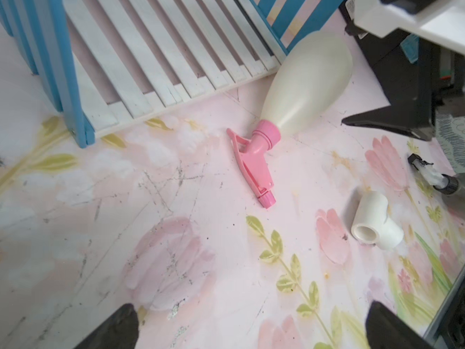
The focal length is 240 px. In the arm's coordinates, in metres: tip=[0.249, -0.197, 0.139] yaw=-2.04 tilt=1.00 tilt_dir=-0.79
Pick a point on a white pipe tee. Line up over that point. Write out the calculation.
White pipe tee: pixel (375, 221)
Going straight down, the gripper lands at: (185, 311)
Error right in the picture ≈ 0.219 m
Error up in the picture ≈ 0.092 m
Picture right, in the arm's axes = (cos(yaw), sin(yaw)) = (cos(-2.04), sin(-2.04)) = (-0.452, -0.892)
Picture up, in the arm's axes = (-sin(yaw), cos(yaw)) = (0.892, -0.452)
Move = error right * picture right + error up * picture up = 0.219 * (-0.452, -0.892) + 0.092 * (0.892, -0.452) = (-0.017, -0.237) m
Goal = tip + move = (0.249, -0.197) + (-0.017, -0.237) = (0.232, -0.434) m
Length of the move = sqrt((-0.017)^2 + (-0.237)^2) = 0.238 m
Lined up before the move (within 0.02 m)? 0.238 >= 0.02, so no
